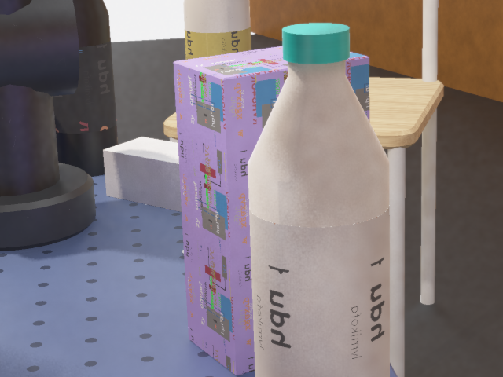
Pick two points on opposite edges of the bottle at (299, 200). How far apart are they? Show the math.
Real span ≈ 6.3 cm
Edges: (249, 201), (388, 199)
Span in the image = √((388 − 249)² + (201 − 199)²) = 139 px
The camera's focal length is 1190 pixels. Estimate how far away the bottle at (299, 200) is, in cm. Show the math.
Depth = focal length × real span / span in the image = 1190 × 6.3 / 139 = 53.9 cm
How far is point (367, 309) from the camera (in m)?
0.541
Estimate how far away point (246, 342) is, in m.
0.655
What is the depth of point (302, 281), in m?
0.531
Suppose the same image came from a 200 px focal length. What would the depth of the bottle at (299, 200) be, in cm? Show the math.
Depth = focal length × real span / span in the image = 200 × 6.3 / 139 = 9.1 cm
